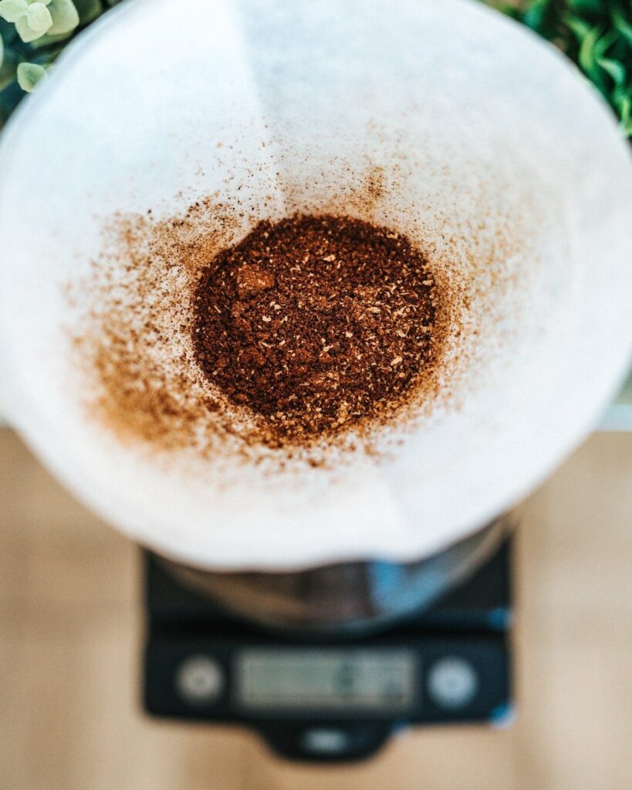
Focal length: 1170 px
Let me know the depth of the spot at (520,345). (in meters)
0.321

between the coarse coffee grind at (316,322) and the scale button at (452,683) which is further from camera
scale button

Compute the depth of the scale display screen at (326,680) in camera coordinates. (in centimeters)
50.3

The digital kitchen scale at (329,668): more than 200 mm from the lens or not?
yes

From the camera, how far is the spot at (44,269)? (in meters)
0.313

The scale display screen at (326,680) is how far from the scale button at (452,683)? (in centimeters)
5.4

